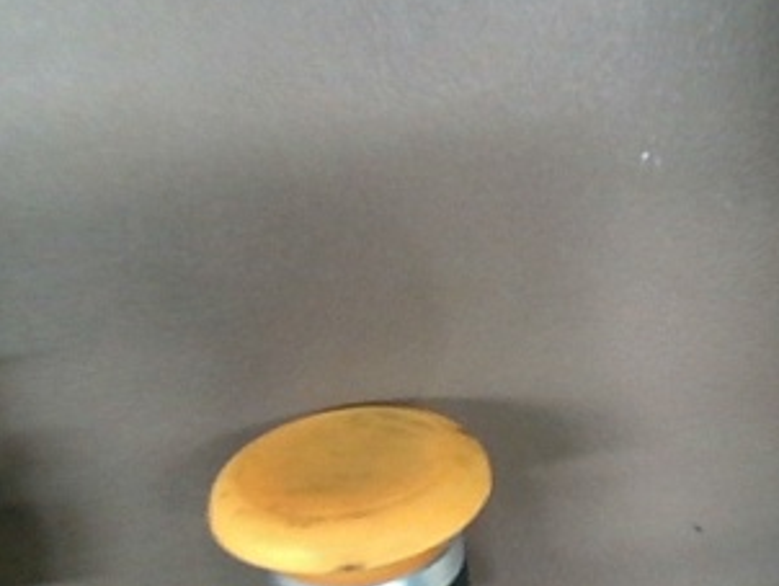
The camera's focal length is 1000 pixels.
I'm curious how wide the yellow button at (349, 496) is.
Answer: About 0.038 meters across.
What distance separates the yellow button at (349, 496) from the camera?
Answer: Close to 0.132 meters.
